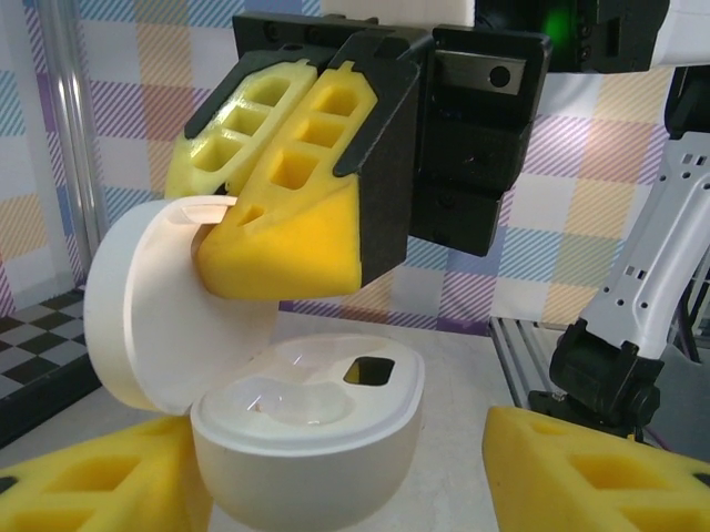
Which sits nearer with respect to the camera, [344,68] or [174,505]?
[174,505]

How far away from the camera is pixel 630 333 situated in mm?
375

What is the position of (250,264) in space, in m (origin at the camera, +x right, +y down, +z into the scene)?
(-0.021, -0.001, 0.094)

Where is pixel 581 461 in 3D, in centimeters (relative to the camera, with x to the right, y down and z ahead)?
(3.7, 3.1, 6.8)

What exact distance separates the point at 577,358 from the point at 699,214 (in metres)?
0.158

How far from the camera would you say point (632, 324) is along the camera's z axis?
1.227ft

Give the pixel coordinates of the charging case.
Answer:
(311,427)

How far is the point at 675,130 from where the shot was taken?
37.2cm

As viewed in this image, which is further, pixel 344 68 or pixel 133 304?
pixel 344 68

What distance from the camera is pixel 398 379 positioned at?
0.078 metres

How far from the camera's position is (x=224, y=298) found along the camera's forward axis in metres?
0.100

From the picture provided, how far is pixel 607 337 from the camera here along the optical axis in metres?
0.389

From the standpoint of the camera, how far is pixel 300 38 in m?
0.134

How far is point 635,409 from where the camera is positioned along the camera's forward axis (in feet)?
1.236

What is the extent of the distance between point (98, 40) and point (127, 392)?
2.640ft

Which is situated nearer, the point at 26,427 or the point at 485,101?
the point at 485,101

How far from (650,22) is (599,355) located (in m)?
0.290

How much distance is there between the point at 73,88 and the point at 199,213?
78.6 cm
